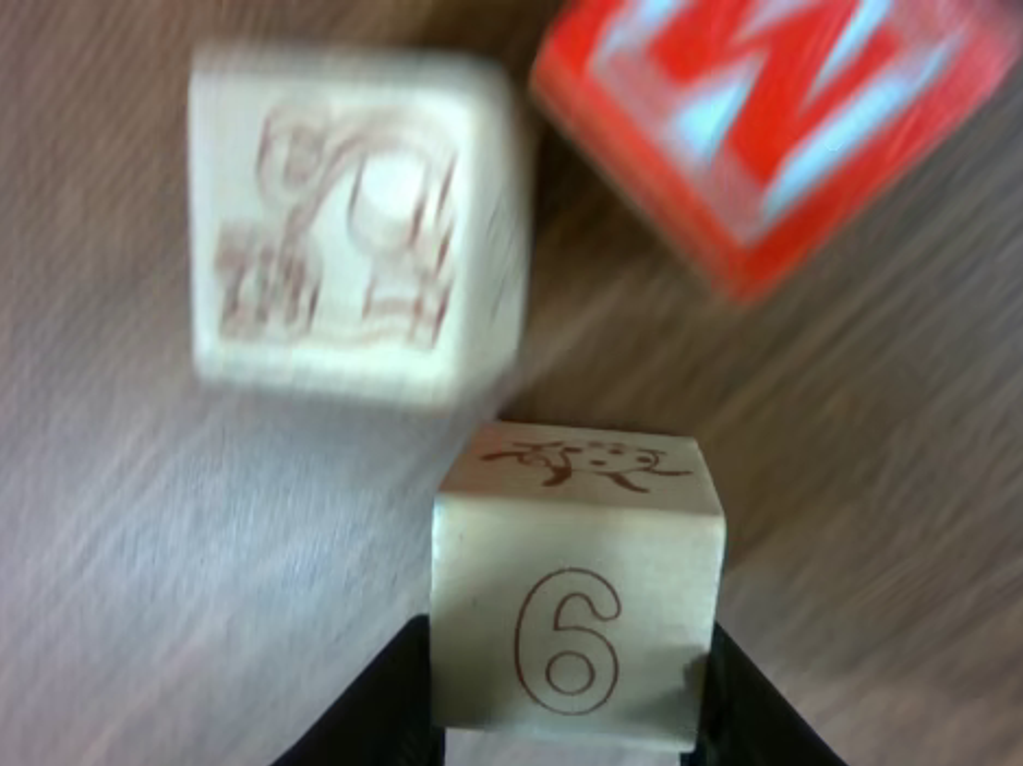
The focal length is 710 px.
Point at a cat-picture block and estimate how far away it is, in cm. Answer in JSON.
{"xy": [579, 527], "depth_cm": 7.6}
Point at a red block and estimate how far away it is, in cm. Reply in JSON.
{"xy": [753, 108], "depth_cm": 6.1}
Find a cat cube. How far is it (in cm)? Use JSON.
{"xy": [360, 145], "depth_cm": 6.6}
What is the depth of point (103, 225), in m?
0.104
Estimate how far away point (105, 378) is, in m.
0.110
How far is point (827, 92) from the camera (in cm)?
6.0
